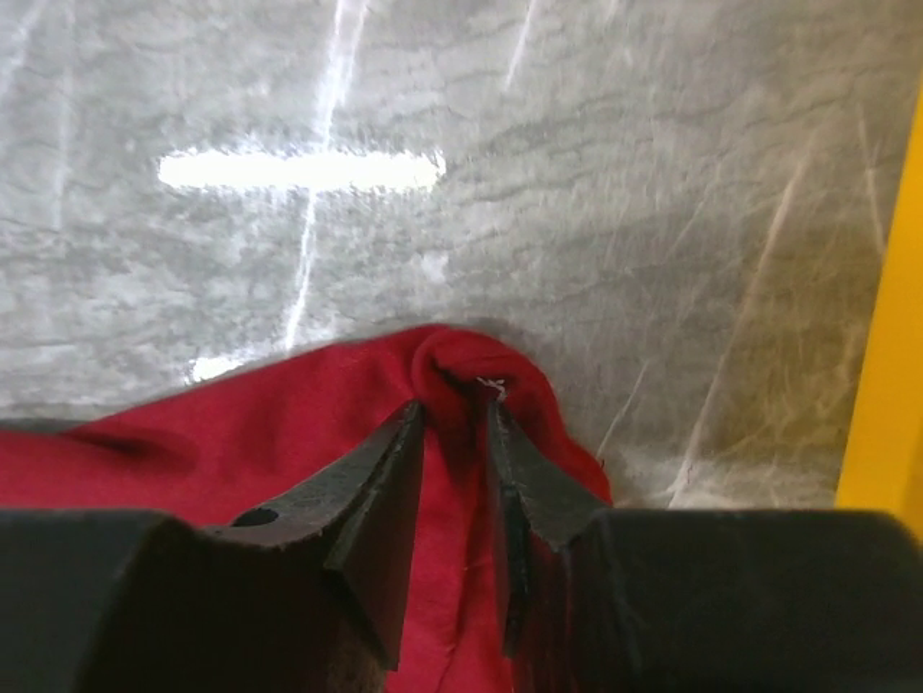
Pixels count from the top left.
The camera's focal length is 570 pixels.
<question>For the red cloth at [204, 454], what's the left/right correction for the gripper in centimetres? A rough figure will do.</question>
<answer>8 centimetres left</answer>
